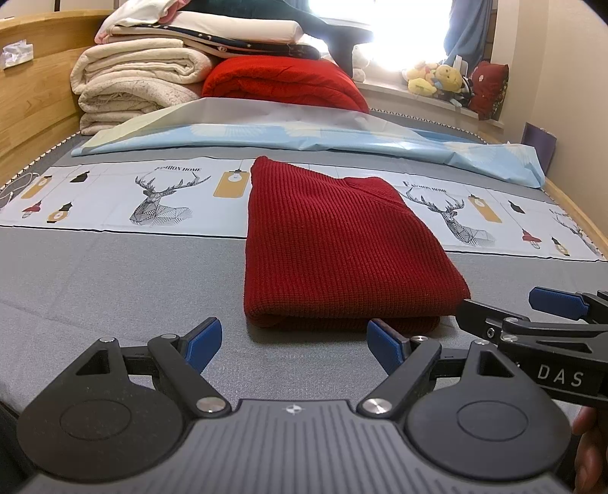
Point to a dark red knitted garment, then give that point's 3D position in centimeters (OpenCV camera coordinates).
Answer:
(334, 243), at (4.1, -1.0, 31.0)

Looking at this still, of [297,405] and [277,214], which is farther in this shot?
[277,214]

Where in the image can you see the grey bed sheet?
[114,289]

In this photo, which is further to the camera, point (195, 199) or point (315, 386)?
point (195, 199)

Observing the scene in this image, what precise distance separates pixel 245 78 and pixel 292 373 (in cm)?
85.4

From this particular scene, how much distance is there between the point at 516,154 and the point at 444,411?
122.2 cm

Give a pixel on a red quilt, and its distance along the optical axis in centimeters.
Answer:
[281,84], 78.4 centimeters

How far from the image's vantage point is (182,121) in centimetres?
77.6

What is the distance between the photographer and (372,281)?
11.14 inches

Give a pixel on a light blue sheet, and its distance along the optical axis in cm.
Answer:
(304,137), 79.0 cm

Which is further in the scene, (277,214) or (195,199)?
(195,199)

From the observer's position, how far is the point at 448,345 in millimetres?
300

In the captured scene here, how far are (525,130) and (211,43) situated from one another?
60.61 inches

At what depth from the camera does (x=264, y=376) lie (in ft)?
0.872

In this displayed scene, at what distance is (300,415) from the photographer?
0.058 metres

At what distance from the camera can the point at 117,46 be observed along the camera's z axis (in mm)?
678

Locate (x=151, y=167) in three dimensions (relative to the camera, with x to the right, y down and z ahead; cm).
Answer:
(-36.7, -21.5, 62.4)

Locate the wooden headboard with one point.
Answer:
[34, 106]

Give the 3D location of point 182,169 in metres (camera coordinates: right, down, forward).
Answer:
(-0.276, -0.201, 0.618)

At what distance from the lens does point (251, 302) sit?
274 mm

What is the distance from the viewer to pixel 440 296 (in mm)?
280

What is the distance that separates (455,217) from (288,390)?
1.647ft
